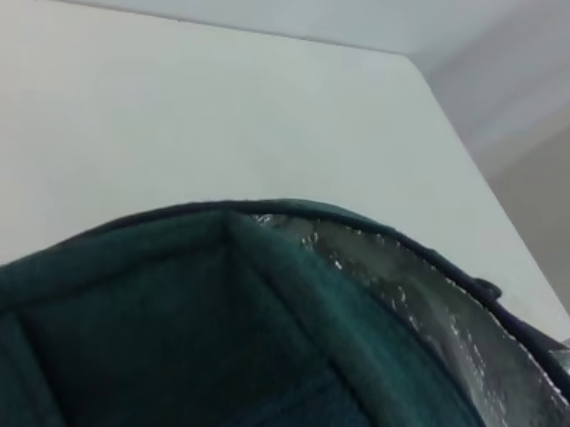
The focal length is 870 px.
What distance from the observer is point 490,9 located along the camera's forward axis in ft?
3.05

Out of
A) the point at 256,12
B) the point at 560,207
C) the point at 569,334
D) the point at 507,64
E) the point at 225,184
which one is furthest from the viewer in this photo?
the point at 560,207

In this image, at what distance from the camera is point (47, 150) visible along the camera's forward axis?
0.47 m

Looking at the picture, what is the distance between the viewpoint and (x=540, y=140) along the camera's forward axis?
1.74m

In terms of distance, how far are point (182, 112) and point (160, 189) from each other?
8.2 cm

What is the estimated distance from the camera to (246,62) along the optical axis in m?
0.69

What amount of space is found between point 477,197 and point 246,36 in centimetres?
31.7

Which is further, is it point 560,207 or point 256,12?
point 560,207

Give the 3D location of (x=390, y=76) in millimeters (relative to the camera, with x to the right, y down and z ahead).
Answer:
(105, -137, 886)

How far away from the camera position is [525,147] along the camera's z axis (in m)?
1.73

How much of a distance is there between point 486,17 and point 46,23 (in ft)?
1.83

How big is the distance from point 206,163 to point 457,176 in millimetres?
379

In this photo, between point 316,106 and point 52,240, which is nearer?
point 52,240

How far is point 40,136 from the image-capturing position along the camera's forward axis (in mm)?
474

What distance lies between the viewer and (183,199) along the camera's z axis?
1.762 feet

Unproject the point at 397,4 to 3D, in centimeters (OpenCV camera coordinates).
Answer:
(10.1, -18.7, 80.3)

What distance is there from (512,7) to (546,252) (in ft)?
3.08

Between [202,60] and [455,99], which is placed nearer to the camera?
[202,60]

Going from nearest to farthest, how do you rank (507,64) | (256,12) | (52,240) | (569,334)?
(52,240) < (256,12) < (569,334) < (507,64)

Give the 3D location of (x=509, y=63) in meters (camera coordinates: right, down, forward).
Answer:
(0.285, -0.191, 1.146)

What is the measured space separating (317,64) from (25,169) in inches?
14.95

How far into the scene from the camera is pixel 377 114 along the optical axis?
2.674ft

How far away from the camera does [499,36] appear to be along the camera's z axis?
102.8 cm
